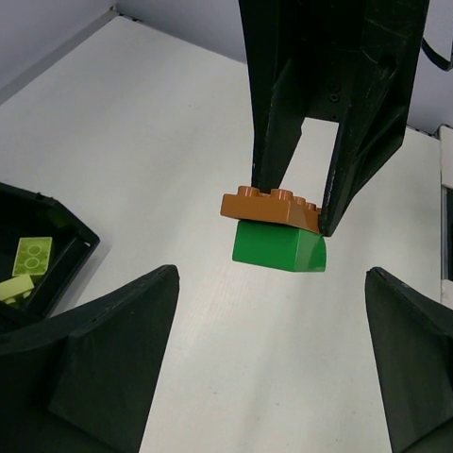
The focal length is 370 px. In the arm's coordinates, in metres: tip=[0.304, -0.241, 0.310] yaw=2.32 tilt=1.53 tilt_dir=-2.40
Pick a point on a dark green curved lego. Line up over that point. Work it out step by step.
Dark green curved lego: pixel (284, 247)
Going straight down, the gripper lands at: (211, 415)
Offset right in the picture ≈ 0.005 m
Offset up in the picture ≈ 0.013 m
Picture right, in the arm's axes = (cos(yaw), sin(yaw)) = (cos(2.32), sin(2.32)) = (-0.681, 0.732)
Picture up, in the arm's axes = (-sin(yaw), cos(yaw)) = (-0.732, -0.681)
Move = offset right * picture right + offset up * picture up = 0.005 * (-0.681, 0.732) + 0.013 * (-0.732, -0.681) = (-0.013, -0.005) m
Target = tip + move = (0.304, -0.241) + (-0.013, -0.005) = (0.291, -0.246) m
Distance to move = sqrt((-0.013)^2 + (-0.005)^2) = 0.014 m
Already lined up (within 0.02 m)? 0.014 < 0.02, so yes
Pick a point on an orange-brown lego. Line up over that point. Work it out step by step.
Orange-brown lego: pixel (282, 208)
Going straight down, the gripper lands at: (211, 415)
Offset right in the picture ≈ 0.000 m
Offset up in the picture ≈ 0.018 m
Picture right, in the arm's axes = (cos(yaw), sin(yaw)) = (cos(2.32), sin(2.32)) = (-0.681, 0.732)
Picture up, in the arm's axes = (-sin(yaw), cos(yaw)) = (-0.732, -0.681)
Move = offset right * picture right + offset up * picture up = 0.000 * (-0.681, 0.732) + 0.018 * (-0.732, -0.681) = (-0.013, -0.012) m
Target = tip + move = (0.304, -0.241) + (-0.013, -0.012) = (0.291, -0.253) m
Distance to move = sqrt((-0.013)^2 + (-0.012)^2) = 0.018 m
Already lined up (within 0.02 m)? 0.018 < 0.02, so yes
